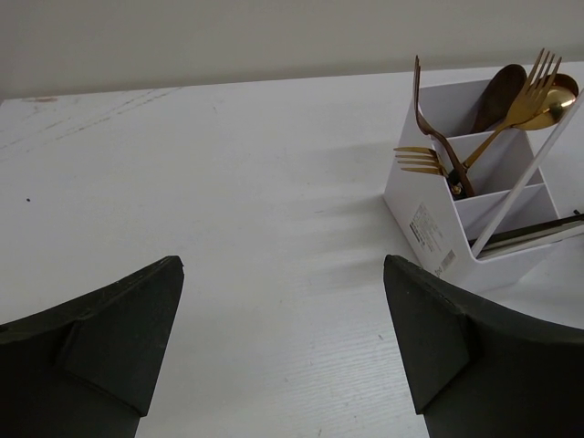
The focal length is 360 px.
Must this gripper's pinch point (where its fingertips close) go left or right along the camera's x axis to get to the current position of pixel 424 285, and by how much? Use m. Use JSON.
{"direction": "right", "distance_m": 0.044}

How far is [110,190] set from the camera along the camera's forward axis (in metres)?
0.402

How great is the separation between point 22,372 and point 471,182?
14.87 inches

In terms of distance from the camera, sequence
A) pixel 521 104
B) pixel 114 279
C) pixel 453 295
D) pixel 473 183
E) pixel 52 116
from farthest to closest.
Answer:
pixel 52 116 > pixel 473 183 > pixel 114 279 > pixel 521 104 > pixel 453 295

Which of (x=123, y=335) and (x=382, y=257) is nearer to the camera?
(x=123, y=335)

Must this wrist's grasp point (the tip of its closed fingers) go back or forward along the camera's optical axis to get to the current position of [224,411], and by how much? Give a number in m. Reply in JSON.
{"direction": "forward", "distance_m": 0.121}

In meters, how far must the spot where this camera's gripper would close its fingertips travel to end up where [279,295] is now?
0.189

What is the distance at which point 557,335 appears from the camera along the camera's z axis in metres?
0.064

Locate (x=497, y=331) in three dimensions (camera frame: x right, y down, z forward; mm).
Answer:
(39, 21, 68)

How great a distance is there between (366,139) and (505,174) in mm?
184

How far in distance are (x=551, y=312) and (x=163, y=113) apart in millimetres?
508

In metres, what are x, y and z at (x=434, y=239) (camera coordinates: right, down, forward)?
(0.127, 0.014, 0.322)

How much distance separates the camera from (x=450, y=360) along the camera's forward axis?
3.36 inches

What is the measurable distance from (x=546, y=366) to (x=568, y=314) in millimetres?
361

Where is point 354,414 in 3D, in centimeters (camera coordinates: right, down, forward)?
(4.6, 14.7, 27.3)

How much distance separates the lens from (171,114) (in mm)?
489

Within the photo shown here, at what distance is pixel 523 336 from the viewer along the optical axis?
0.063 m

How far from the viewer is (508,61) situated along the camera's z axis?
0.645m

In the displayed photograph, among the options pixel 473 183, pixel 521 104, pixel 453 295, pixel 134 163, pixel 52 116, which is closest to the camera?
pixel 453 295

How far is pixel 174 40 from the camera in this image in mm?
489

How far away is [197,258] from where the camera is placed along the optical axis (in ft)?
1.154

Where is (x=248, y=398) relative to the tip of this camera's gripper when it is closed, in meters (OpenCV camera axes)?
(-0.030, 0.120, 0.128)

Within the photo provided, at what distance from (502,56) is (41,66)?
737 mm

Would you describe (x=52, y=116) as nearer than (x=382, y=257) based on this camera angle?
No

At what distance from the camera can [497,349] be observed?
2.56 inches

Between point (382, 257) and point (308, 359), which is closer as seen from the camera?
point (308, 359)

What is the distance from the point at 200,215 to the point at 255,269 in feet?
0.296
